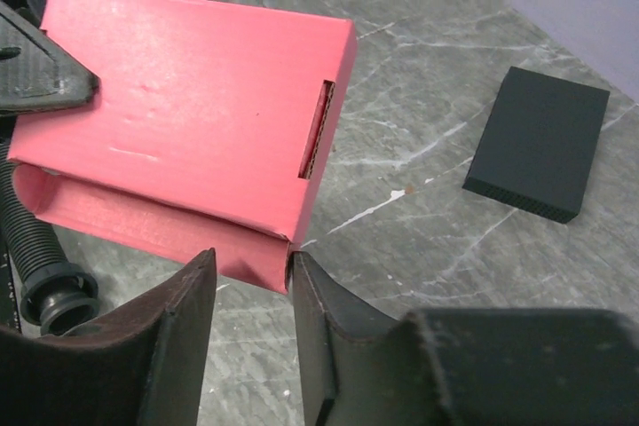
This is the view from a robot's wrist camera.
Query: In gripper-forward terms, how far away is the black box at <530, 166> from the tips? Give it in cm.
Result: Approximately 19.7 centimeters
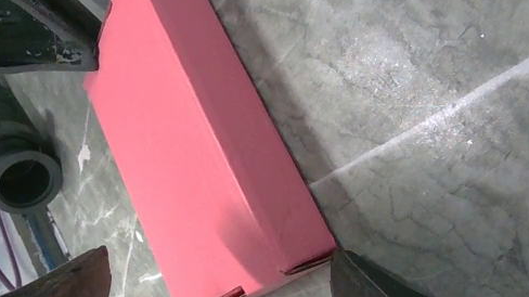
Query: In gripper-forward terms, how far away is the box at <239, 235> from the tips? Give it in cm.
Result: Approximately 0.8 centimeters
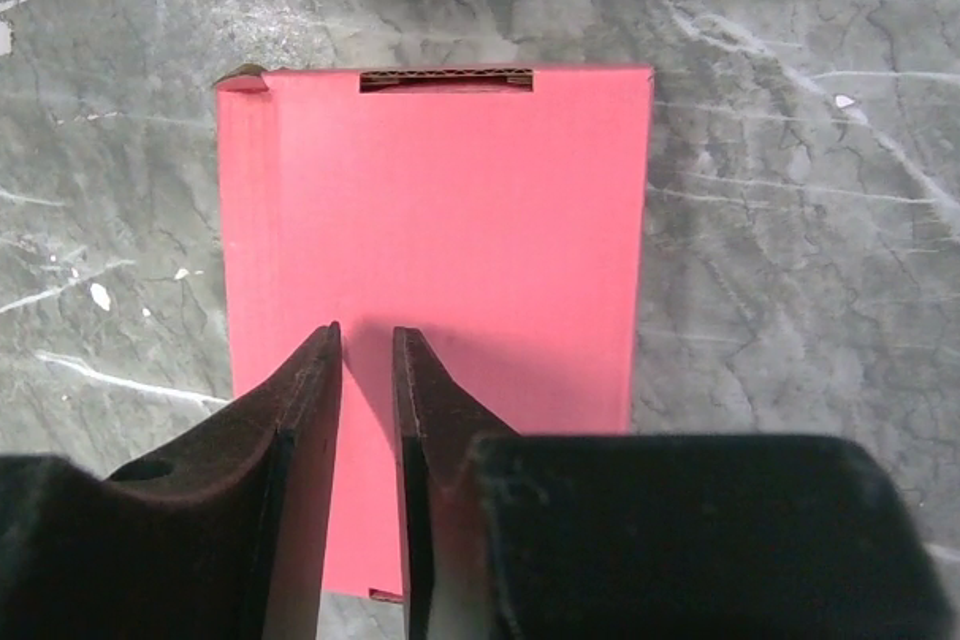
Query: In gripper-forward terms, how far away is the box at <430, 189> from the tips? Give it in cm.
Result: Approximately 2.1 centimeters
